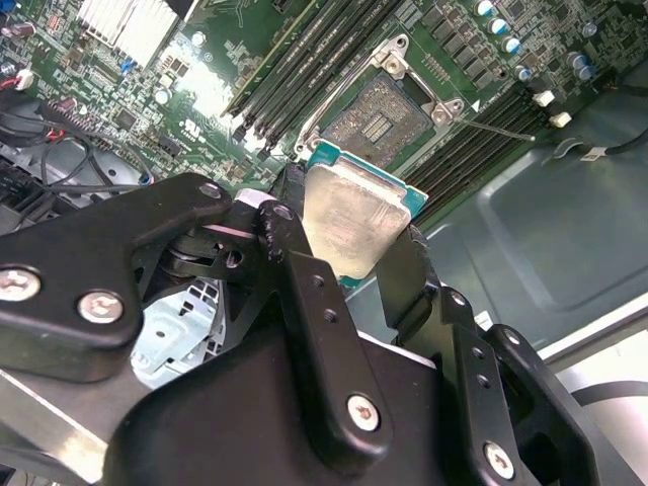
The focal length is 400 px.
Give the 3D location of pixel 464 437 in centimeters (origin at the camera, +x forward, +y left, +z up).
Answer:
(7.0, -2.5, -3.4)

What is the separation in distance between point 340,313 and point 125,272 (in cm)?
4.1

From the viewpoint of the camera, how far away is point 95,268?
67 millimetres

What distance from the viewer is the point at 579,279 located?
200mm

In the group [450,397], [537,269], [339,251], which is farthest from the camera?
[537,269]

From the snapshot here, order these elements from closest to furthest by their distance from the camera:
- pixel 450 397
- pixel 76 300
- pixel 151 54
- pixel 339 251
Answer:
pixel 76 300 → pixel 450 397 → pixel 339 251 → pixel 151 54

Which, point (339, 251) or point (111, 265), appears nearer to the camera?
point (111, 265)

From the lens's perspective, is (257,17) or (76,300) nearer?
(76,300)

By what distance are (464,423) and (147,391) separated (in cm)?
5.5

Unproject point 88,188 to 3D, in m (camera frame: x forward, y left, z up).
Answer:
(0.283, 0.166, 0.037)

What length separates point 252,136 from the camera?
27.7 centimetres

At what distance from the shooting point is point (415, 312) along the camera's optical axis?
12.5cm

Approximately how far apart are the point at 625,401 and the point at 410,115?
0.894 feet

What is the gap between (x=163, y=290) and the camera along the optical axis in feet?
0.340

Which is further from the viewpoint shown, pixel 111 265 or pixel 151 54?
pixel 151 54

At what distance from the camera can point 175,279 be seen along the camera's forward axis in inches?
4.14

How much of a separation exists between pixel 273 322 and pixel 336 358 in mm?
23

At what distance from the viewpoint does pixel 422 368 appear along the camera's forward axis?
0.092 metres

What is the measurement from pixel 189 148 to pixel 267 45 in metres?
0.091

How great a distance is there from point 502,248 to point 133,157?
0.263 metres

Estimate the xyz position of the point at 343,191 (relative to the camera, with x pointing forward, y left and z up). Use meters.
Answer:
(0.146, -0.008, 0.018)

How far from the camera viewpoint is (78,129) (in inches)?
10.86

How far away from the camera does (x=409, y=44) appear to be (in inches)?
9.61
